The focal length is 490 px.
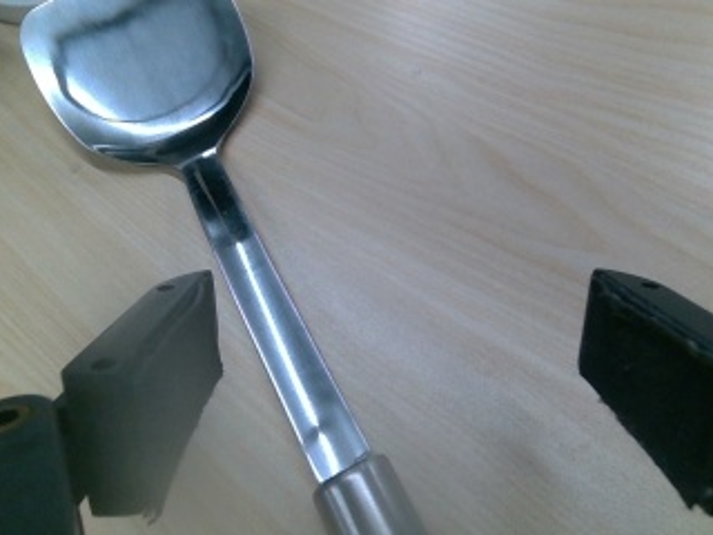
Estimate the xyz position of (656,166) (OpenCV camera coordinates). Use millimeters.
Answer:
(110, -37, 177)

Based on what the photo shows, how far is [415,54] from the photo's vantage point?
0.226 metres

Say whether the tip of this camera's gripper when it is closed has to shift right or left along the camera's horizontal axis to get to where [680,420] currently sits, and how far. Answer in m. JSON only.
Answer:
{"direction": "right", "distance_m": 0.040}

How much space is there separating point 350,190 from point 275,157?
0.039 meters

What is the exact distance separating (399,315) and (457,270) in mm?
26

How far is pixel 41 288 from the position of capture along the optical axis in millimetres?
189

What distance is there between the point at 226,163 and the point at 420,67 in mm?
98

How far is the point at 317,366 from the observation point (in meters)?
0.155

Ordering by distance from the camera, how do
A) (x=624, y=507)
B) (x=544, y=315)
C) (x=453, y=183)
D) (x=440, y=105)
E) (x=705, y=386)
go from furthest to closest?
(x=440, y=105), (x=453, y=183), (x=544, y=315), (x=624, y=507), (x=705, y=386)

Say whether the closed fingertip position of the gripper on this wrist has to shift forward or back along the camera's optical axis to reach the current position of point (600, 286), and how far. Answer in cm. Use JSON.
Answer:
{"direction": "back", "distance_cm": 2.3}

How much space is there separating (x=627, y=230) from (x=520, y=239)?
36mm

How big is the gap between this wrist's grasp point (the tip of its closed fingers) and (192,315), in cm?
4.6

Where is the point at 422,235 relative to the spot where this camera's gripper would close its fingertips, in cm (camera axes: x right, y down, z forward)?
(1.5, -1.8, 6.4)

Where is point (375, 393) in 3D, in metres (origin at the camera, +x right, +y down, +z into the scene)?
(0.006, 0.039, 0.150)

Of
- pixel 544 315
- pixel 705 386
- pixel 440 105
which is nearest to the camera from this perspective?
pixel 705 386

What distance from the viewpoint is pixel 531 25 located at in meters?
0.225

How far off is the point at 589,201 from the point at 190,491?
0.164 m

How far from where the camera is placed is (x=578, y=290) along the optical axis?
0.518 feet

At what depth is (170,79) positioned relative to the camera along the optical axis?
21.8 centimetres

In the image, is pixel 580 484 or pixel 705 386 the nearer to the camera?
pixel 705 386

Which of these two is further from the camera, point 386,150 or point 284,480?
point 386,150

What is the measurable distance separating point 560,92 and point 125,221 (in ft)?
0.619

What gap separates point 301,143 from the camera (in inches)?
8.17

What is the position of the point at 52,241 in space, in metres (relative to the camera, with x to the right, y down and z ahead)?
(-0.127, -0.011, 0.200)

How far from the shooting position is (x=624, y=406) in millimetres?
86

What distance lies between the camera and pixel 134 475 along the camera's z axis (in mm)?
68
